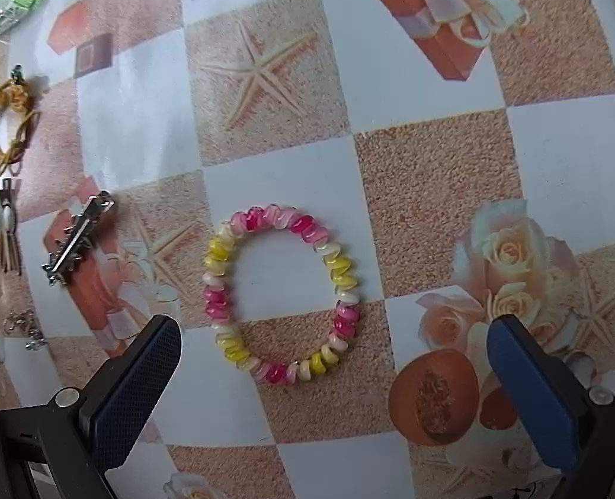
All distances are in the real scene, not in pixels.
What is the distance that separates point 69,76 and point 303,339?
17.6 cm

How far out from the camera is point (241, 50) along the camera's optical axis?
0.134 metres

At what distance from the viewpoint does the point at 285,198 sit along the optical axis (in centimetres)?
14.2

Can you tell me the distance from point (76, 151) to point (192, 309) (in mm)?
97

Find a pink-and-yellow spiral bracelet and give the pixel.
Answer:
(282,292)

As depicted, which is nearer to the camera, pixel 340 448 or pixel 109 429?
pixel 109 429

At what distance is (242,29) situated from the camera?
0.434 ft

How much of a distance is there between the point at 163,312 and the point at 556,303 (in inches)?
6.90

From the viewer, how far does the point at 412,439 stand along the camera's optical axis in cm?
15.3

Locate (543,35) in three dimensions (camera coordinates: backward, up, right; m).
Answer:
(-0.111, 0.090, 0.101)

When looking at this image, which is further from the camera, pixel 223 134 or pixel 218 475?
pixel 218 475

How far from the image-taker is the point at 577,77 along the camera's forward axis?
111 millimetres

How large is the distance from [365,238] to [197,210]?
0.070 meters

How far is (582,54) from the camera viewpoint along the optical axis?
0.355ft

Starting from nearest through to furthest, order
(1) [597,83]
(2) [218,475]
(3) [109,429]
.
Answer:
1. (3) [109,429]
2. (1) [597,83]
3. (2) [218,475]

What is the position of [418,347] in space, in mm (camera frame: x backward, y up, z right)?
(-145, -42, 46)

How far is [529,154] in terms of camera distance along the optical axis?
12.4 centimetres

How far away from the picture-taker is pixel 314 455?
160mm
